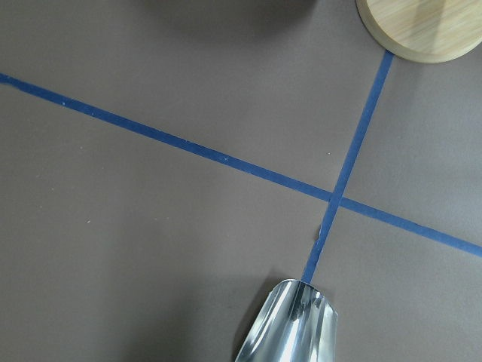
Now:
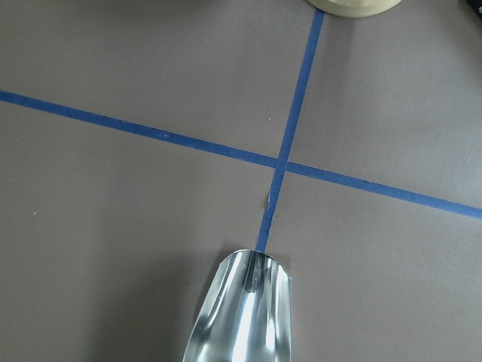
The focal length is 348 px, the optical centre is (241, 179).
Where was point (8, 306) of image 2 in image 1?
[52, 311]
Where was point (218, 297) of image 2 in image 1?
[264, 324]
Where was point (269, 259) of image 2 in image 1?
[318, 292]
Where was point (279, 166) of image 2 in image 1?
[333, 200]
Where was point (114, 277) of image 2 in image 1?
[159, 292]
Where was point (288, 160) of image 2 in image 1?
[343, 195]
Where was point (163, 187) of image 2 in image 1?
[218, 209]
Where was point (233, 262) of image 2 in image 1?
[282, 290]
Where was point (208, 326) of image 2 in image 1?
[251, 352]
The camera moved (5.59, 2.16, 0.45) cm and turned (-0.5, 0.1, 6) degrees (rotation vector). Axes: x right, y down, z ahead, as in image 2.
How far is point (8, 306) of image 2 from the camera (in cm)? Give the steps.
In image 1: (52, 311)
Lens distortion: small
Corrected for the turn = (52, 311) rotated by (0.5, -0.1, -6) degrees = (67, 327)
Disparity in x = 67 - 8 = 59 px
Pixels from centre = 67 - 241 = -174 px
Depth = (focal length × move right - pixels from centre × move ahead) / disparity = (348 × 5.59 - (-174) × 0.45) / 59 = (1945.32 - (-78.3)) / 59 = 2023.62 / 59 = 34.3 cm
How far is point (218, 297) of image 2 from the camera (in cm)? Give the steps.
In image 1: (264, 324)
Lens distortion: small
Corrected for the turn = (264, 324) rotated by (0.5, -0.1, -6) degrees = (278, 317)
Disparity in x = 278 - 218 = 60 px
Pixels from centre = 278 - 241 = 37 px
Depth = (focal length × move right - pixels from centre × move ahead) / disparity = (348 × 5.59 - 37 × 0.45) / 60 = (1945.32 - 16.65) / 60 = 1928.67 / 60 = 32.1 cm
